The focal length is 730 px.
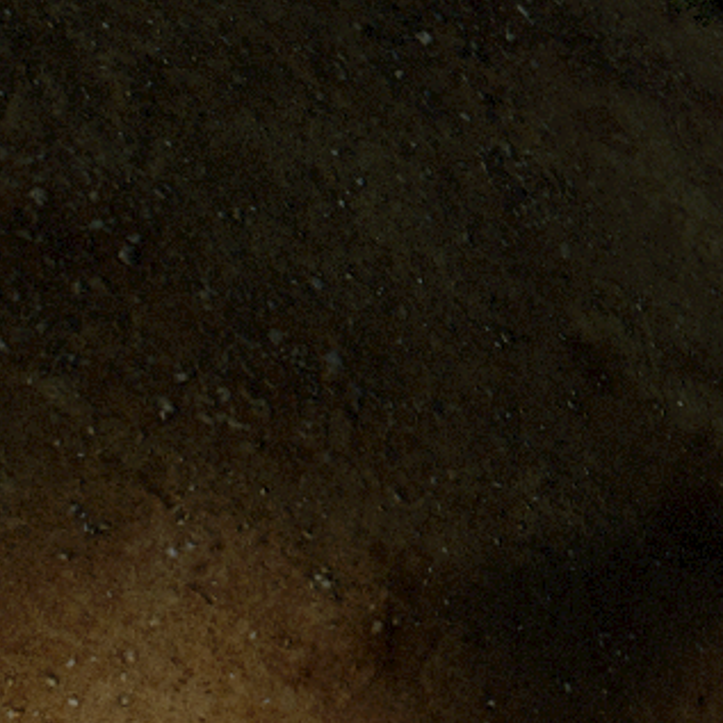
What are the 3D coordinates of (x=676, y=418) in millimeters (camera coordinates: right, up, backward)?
(2583, -521, -6217)

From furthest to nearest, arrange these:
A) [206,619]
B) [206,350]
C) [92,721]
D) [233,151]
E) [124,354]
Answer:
1. [233,151]
2. [206,350]
3. [124,354]
4. [206,619]
5. [92,721]

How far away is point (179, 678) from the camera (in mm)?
3324

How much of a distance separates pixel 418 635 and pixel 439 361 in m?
1.94

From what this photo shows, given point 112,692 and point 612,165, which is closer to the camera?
point 112,692

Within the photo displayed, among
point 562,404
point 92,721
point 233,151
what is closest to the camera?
point 92,721

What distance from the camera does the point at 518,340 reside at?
18.8 feet

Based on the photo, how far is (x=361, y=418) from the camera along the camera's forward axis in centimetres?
462

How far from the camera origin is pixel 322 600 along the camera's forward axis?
3.88 metres

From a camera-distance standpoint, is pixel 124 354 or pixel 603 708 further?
pixel 603 708

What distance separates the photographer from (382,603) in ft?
13.3

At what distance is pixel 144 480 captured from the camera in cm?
376

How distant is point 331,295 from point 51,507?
233cm

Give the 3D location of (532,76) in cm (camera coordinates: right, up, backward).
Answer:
(168, 277, -802)

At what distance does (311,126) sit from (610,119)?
3.95 meters

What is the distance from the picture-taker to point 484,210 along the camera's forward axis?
6341mm

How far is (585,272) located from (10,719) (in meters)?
5.57

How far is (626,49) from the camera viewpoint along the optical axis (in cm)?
955

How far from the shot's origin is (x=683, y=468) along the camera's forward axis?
596 cm

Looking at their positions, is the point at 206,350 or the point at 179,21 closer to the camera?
the point at 206,350

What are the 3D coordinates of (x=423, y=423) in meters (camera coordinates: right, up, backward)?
(0.39, -0.44, -4.85)

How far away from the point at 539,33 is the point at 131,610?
7549 millimetres

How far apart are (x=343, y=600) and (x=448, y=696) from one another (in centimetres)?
82
